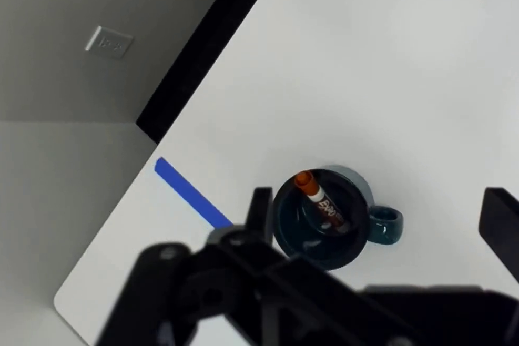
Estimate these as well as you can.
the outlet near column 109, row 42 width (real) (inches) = 3
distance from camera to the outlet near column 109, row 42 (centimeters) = 96
